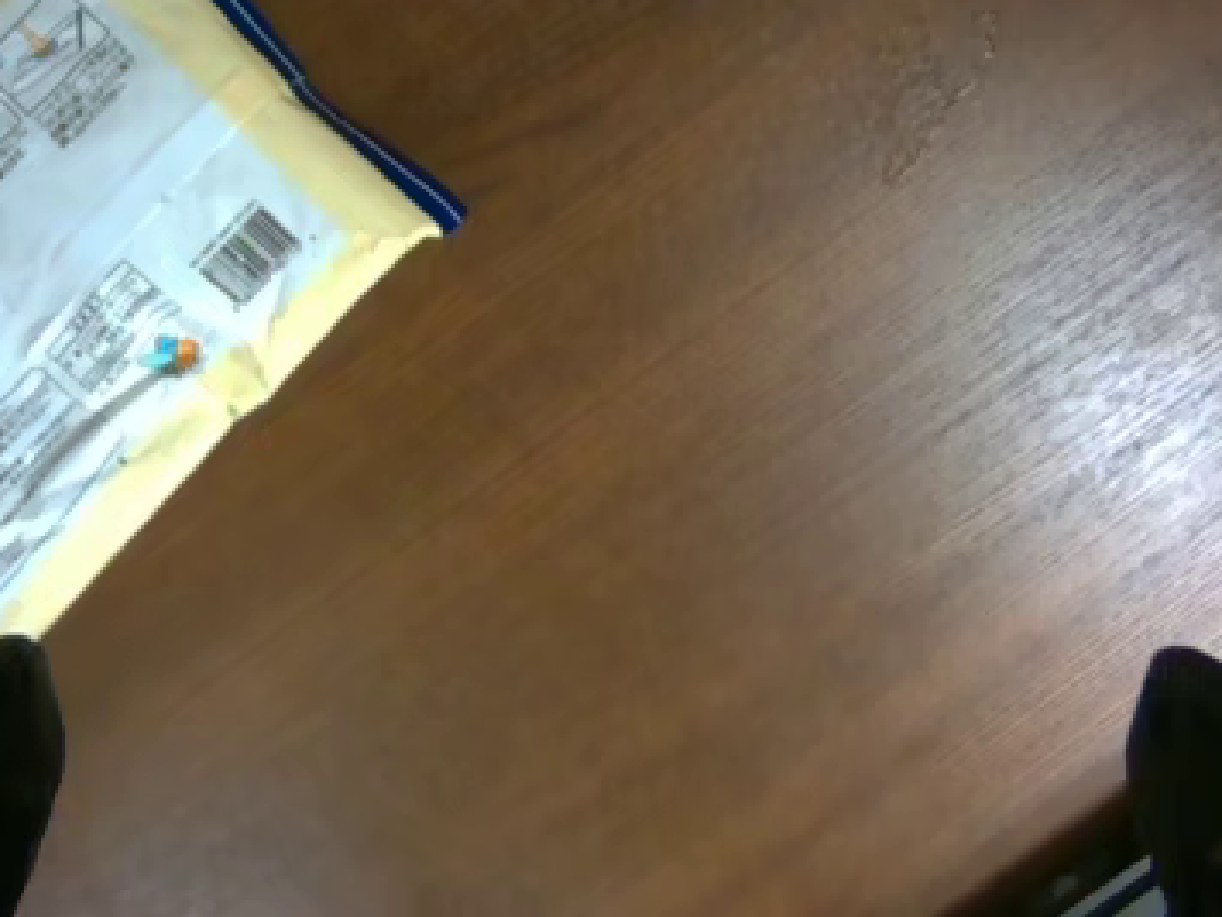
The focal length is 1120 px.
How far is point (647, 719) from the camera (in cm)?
37.6
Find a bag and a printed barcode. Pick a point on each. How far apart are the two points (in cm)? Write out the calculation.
Bag: at (108, 218), depth ≈ 29.8 cm
Printed barcode: at (252, 252), depth ≈ 30.2 cm
Difference in the image plane ≈ 3.9 cm
Depth difference = 30.2 - 29.8 = 0.4 cm
Total distance = sqrt(difference in the image plane^2 + depth difference^2) = sqrt(3.9^2 + 0.4^2) = 3.9 cm
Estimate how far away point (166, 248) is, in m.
0.301
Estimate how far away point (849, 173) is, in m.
0.343
